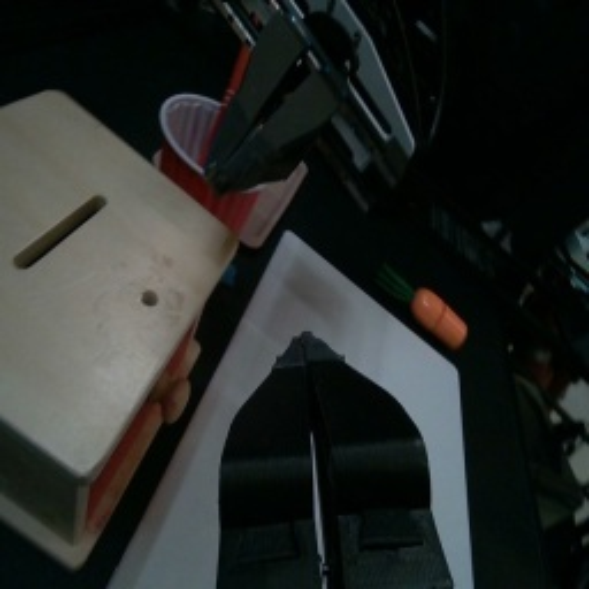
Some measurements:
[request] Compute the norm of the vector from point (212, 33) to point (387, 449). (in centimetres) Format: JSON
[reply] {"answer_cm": 61.6}
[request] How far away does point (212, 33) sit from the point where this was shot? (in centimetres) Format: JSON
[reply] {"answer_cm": 56.5}
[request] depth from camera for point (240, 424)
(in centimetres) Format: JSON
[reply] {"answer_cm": 8.8}
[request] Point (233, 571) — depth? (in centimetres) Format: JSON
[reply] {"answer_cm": 6.6}
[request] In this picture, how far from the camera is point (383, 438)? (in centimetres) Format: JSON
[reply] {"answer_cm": 7.7}
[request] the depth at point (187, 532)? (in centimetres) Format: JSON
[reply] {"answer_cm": 22.3}
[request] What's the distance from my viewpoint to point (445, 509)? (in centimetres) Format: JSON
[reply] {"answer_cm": 7.2}
